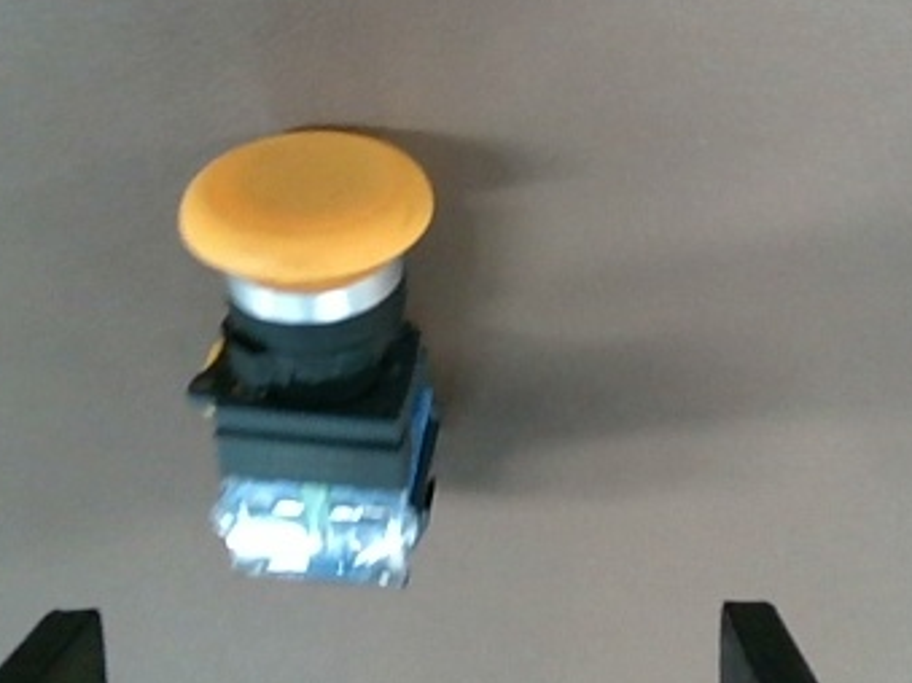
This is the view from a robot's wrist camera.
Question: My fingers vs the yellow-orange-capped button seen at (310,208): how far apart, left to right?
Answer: Left by 0.016 metres

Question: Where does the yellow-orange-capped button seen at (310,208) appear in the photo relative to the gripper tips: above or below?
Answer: Above

